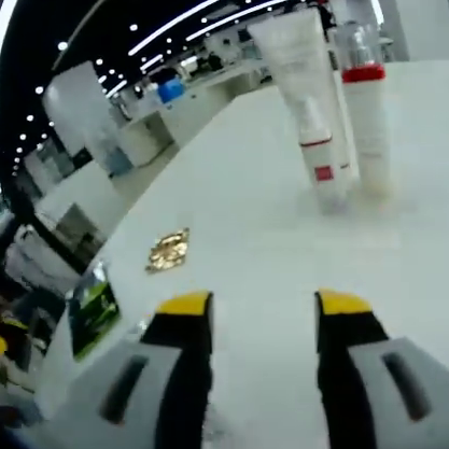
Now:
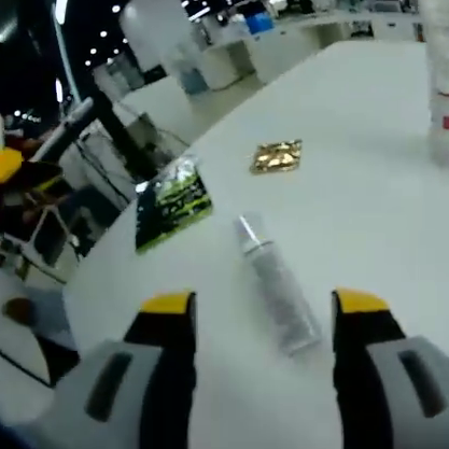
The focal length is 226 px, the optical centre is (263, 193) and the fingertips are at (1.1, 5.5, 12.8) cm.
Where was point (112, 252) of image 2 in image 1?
[59, 359]
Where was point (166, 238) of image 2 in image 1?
[94, 345]
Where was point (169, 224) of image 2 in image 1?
[93, 332]
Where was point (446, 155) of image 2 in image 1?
[334, 203]
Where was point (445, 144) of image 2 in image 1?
[329, 193]
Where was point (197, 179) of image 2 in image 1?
[107, 285]
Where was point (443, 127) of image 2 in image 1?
[317, 179]
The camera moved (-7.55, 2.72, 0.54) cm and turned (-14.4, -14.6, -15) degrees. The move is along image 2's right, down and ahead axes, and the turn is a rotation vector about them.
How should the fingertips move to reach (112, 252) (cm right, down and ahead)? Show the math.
In image 1: (59, 359)
Lens distortion: too large to triangulate
Depth by eye ≈ 26.1 cm
Right of the camera ≈ -21.6 cm
Down from the camera ≈ 8.5 cm
From the fingertips = (right, down, depth) - fingertips = (-21.6, 8.5, 26.1) - (1.1, 5.5, 12.8) = (-22.7, 3.0, 13.3) cm
If I closed now, would that point be between the fingertips? no
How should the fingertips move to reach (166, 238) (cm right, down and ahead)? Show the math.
In image 1: (94, 345)
Lens distortion: too large to triangulate
Depth by eye ≈ 24.7 cm
Right of the camera ≈ -11.6 cm
Down from the camera ≈ 5.4 cm
From the fingertips = (right, down, depth) - fingertips = (-11.6, 5.4, 24.7) - (1.1, 5.5, 12.8) = (-12.7, -0.1, 11.9) cm
If I closed now, would that point be between the fingertips? no
